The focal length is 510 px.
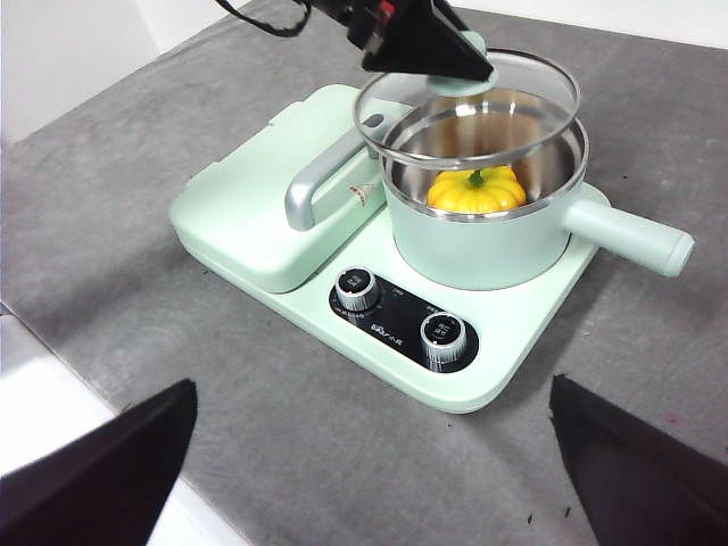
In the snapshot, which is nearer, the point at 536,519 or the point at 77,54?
the point at 536,519

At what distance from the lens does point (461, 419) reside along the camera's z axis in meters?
0.40

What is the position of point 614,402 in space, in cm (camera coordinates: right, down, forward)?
(18.5, 10.0, 39.5)

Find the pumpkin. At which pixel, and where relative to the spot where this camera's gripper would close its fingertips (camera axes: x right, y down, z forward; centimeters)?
(477, 189), offset (8.3, -9.6, 29.1)

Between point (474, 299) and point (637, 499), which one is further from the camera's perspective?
point (474, 299)

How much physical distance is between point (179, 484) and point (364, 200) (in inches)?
11.08

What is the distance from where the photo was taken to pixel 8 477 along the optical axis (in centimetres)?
8.0

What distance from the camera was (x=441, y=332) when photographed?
1.223ft

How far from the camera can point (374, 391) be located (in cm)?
43.2

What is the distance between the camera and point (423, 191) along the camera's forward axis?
437 millimetres

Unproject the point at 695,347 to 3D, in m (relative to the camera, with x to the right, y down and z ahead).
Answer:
(0.258, 0.061, 0.412)

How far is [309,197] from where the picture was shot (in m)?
0.43

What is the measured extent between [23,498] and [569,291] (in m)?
0.41

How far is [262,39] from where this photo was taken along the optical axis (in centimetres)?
90.4

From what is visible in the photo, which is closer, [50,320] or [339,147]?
[339,147]

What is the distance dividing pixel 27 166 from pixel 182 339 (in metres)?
0.46

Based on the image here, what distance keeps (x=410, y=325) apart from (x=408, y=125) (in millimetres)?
166

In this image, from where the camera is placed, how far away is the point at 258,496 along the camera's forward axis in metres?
0.39
